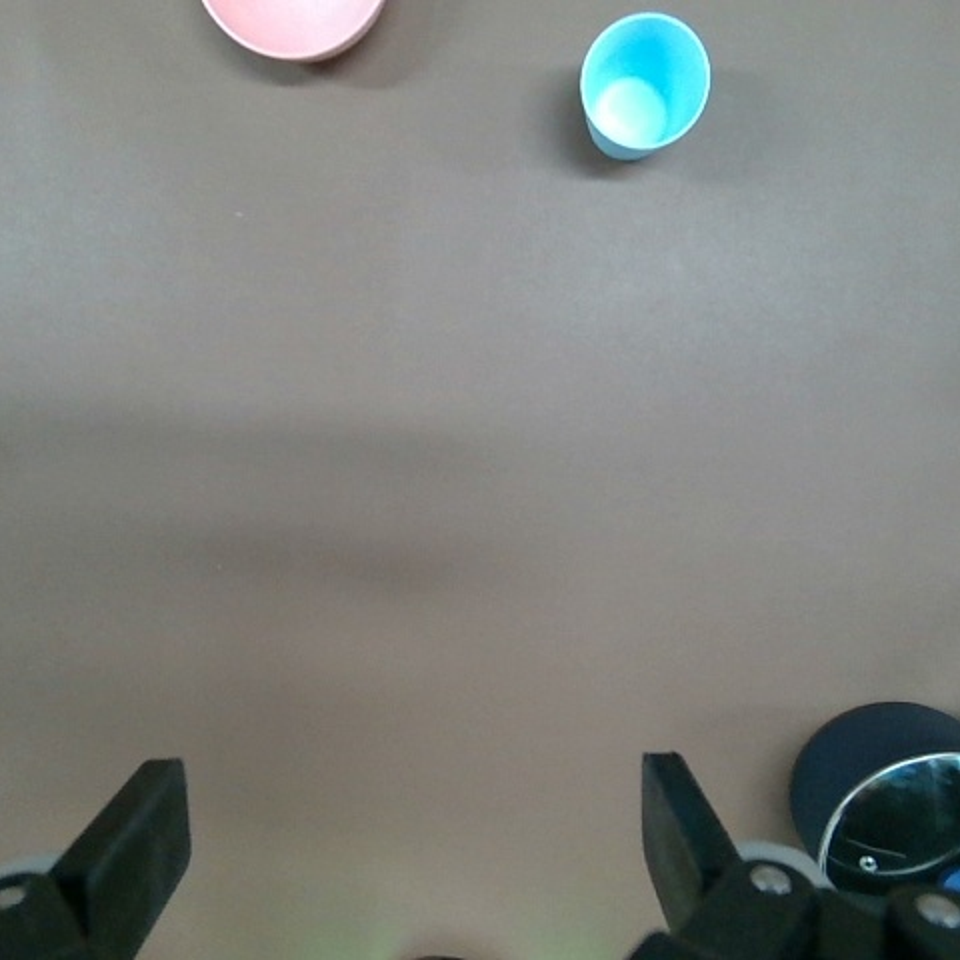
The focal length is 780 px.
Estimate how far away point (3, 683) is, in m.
0.67
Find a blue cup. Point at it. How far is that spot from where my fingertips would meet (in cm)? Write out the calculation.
Where the fingertips would meet: pixel (418, 764), depth ~ 16.4 cm
Blue cup: pixel (645, 79), depth ~ 52.7 cm
Ahead = object depth - fingertip depth = 52.7 - 16.4 = 36.3 cm
Right of the fingertips ~ 13.1 cm
Down from the fingertips ~ -33.7 cm
Total distance = sqrt(ahead**2 + right**2 + down**2) = sqrt(36.3**2 + 13.1**2 + (-33.7)**2) = 51.2 cm
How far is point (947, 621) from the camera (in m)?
0.58
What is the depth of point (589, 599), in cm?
60.7
